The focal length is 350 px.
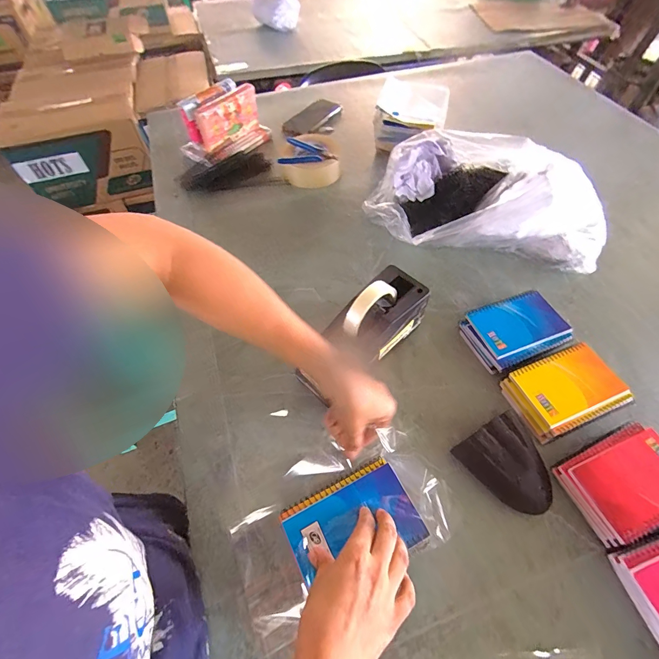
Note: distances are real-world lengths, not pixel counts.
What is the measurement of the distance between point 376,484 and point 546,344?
0.330m

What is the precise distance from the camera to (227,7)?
196.5 cm

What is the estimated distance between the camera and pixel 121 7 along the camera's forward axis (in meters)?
1.757

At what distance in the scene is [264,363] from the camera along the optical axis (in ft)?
1.740

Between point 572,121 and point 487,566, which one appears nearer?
point 487,566

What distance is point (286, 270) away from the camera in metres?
0.645

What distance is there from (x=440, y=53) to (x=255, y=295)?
6.169 ft

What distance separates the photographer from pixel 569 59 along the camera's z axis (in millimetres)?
1993

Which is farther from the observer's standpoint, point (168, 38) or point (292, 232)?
point (168, 38)

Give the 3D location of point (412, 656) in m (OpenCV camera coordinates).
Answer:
(0.082, 0.324, 0.350)

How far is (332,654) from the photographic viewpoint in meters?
0.242

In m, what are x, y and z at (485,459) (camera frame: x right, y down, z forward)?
(0.190, 0.159, 0.431)

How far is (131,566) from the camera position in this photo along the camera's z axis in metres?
0.244

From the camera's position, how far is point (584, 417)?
1.496 feet

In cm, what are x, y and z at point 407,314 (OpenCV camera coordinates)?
(10.5, -2.0, 47.9)

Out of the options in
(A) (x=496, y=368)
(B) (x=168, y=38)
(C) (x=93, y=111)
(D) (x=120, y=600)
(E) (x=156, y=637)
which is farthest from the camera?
(B) (x=168, y=38)

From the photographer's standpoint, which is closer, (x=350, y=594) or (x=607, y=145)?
(x=350, y=594)

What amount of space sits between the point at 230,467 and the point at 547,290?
58.1cm

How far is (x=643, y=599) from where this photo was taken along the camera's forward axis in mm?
352

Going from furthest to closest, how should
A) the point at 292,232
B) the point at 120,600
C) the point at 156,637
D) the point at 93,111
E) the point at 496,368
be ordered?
1. the point at 93,111
2. the point at 292,232
3. the point at 496,368
4. the point at 156,637
5. the point at 120,600

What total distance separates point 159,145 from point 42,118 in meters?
0.870

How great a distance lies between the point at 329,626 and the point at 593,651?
300 mm

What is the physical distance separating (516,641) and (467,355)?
33.0cm
